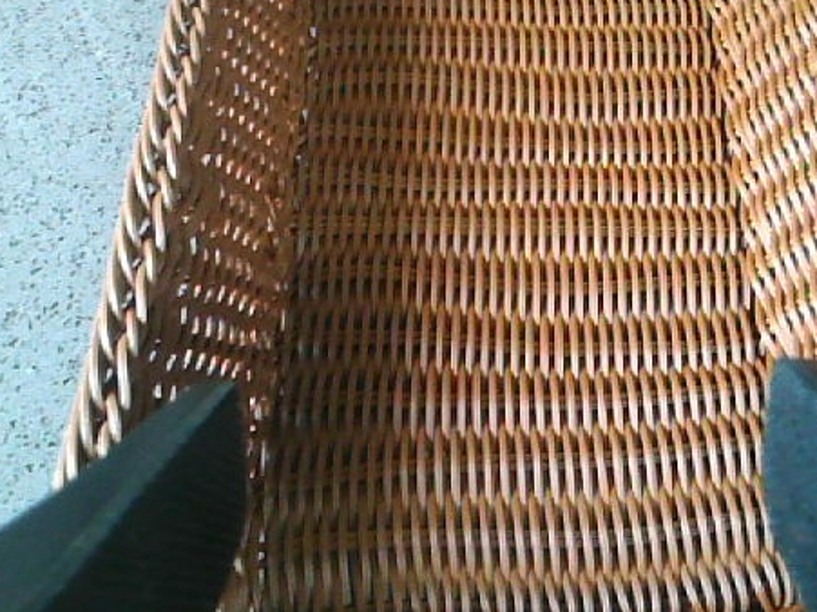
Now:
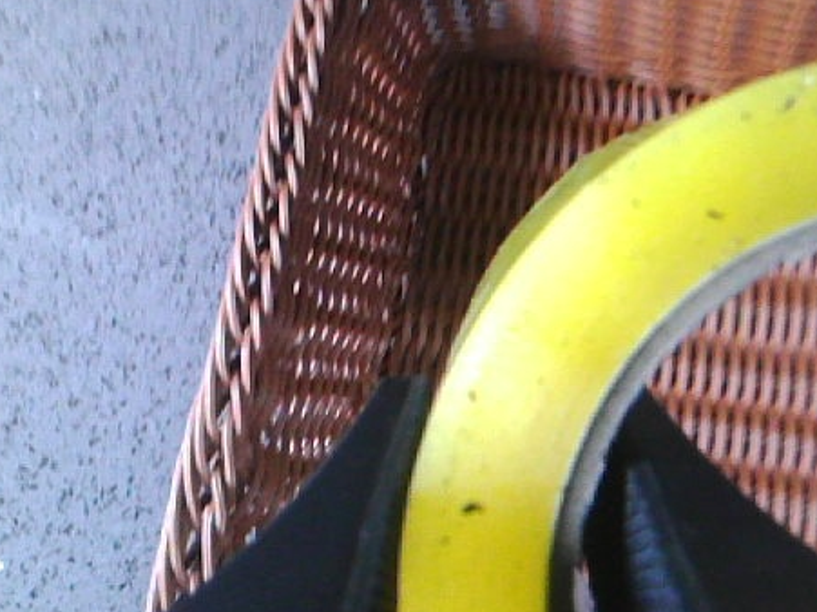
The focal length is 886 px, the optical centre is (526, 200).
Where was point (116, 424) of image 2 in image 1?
[56, 255]
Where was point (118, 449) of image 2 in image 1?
[58, 274]
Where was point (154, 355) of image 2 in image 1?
[88, 199]
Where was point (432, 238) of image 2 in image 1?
[327, 75]
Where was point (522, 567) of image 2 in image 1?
out of view
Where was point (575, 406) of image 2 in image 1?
moved
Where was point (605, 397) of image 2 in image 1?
moved
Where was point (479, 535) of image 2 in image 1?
out of view
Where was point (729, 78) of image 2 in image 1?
out of view
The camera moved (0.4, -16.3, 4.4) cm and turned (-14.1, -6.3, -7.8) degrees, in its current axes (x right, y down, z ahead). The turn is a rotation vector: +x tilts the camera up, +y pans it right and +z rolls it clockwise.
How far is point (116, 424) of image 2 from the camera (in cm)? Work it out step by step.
Match in image 1: (56, 255)
Lens distortion: small
Corrected for the turn = (56, 255) rotated by (14.1, 6.3, 7.8) degrees = (177, -19)
Shift in y = -19 - 424 = -443 px
Pixels from centre = -19 - 200 = -219 px
Depth = (focal length × move down - pixels from centre × move ahead) / shift = (886 × (-16.3) - (-219) × 4.4) / (-443) = (-14441.8 - (-963.6)) / (-443) = -13478.2 / (-443) = 30.4 cm
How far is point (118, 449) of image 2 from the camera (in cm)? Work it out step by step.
Match in image 1: (58, 274)
Lens distortion: small
Corrected for the turn = (58, 274) rotated by (14.1, 6.3, 7.8) degrees = (178, 1)
Shift in y = 1 - 449 = -448 px
Pixels from centre = 1 - 200 = -199 px
Depth = (focal length × move down - pixels from centre × move ahead) / shift = (886 × (-16.3) - (-199) × 4.4) / (-448) = (-14441.8 - (-875.6)) / (-448) = -13566.2 / (-448) = 30.3 cm
